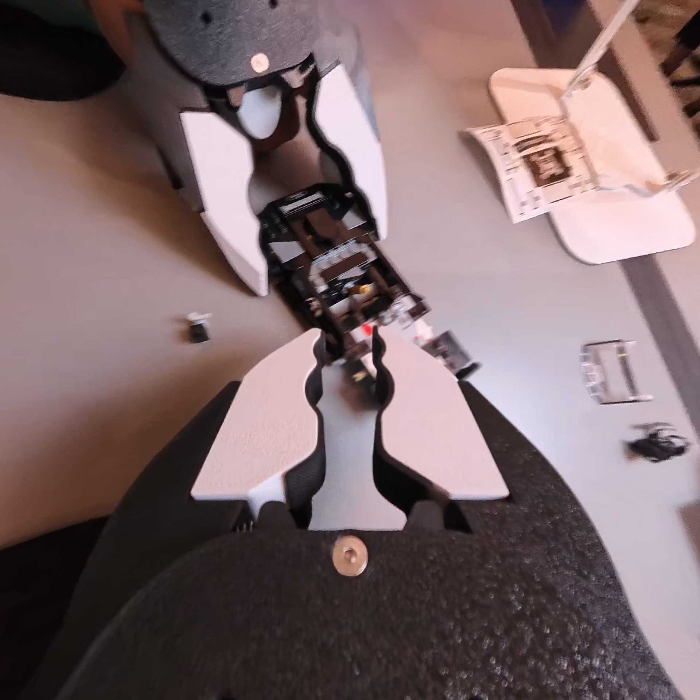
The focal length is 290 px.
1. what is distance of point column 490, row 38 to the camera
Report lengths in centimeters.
32.0
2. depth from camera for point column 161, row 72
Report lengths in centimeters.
12.4
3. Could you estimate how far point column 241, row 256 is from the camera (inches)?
6.6
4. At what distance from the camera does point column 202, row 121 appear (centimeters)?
13.6
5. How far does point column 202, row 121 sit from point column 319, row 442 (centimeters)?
15.5
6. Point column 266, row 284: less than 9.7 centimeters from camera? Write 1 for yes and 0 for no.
0
